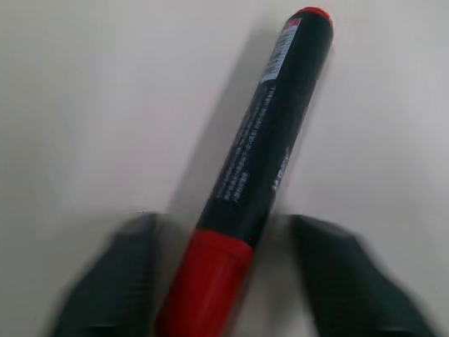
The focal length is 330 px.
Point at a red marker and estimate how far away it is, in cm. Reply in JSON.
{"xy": [251, 179], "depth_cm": 9.1}
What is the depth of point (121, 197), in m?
0.105
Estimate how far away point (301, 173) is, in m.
0.109
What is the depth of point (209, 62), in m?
0.124
